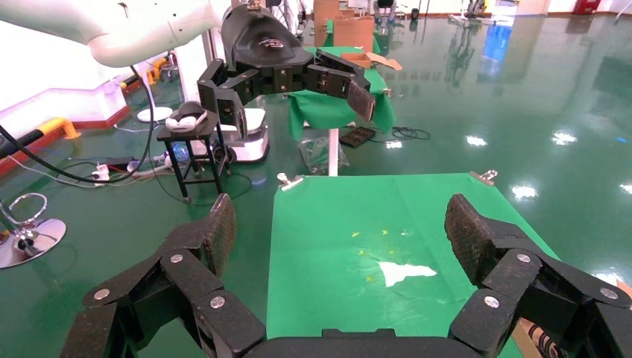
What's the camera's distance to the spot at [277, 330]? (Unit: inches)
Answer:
Approximately 30.8 inches
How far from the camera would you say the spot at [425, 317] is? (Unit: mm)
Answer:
Approximately 810 millimetres
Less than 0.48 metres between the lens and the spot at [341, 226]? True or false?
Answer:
False
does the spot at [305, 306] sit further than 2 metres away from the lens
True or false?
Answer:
False
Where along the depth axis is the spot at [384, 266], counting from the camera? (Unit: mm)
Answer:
Approximately 952 millimetres
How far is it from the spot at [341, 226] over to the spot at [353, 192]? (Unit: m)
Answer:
Approximately 0.211 metres
